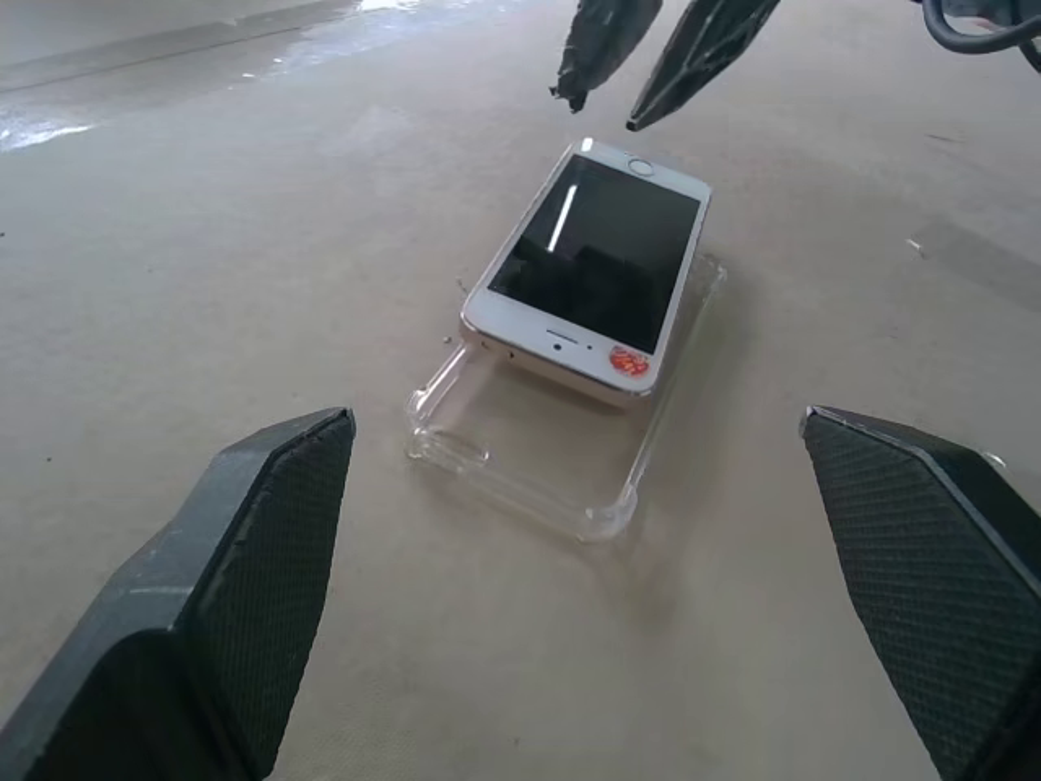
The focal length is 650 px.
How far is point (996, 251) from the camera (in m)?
0.271
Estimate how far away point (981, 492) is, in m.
0.068
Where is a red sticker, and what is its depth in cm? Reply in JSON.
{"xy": [627, 362], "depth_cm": 17.6}
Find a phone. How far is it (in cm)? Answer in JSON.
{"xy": [576, 300], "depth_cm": 19.0}
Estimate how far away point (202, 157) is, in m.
0.226
